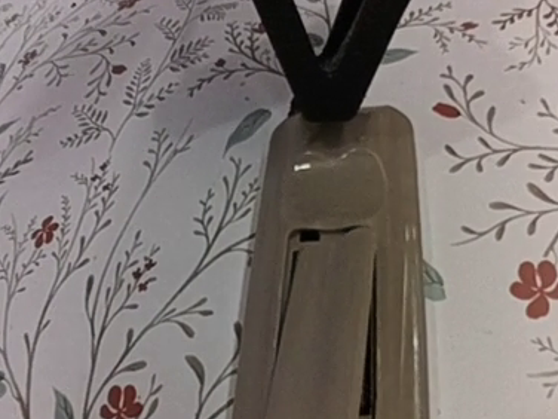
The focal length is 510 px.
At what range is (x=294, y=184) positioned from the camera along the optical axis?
149 mm

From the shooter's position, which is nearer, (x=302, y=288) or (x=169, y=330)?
(x=302, y=288)

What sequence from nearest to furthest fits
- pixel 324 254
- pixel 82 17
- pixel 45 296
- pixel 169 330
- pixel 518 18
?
pixel 324 254, pixel 169 330, pixel 45 296, pixel 518 18, pixel 82 17

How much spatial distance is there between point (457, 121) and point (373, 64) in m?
0.061

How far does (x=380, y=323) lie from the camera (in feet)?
0.378

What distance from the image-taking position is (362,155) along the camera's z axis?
0.149 meters

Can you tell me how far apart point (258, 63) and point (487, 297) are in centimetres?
14.7

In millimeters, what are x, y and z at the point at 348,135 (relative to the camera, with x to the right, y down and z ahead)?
(21, -23, 155)

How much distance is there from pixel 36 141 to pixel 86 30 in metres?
0.099

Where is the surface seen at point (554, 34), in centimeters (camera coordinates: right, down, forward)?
(12.5, -8.3, 20.0)

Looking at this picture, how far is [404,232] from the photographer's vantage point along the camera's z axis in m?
0.134

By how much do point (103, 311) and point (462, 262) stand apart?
12.0 centimetres

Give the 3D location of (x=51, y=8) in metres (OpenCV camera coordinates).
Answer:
(-0.173, -0.152, 0.338)

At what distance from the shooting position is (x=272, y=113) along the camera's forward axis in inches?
8.03

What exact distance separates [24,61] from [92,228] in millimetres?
176

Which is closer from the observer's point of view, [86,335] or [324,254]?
[324,254]

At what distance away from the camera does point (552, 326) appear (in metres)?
0.127

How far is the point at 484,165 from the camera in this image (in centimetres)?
16.5

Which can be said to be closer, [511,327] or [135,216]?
[511,327]

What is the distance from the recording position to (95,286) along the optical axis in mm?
173

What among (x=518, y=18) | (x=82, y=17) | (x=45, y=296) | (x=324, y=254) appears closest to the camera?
(x=324, y=254)

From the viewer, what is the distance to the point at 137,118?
0.736 ft
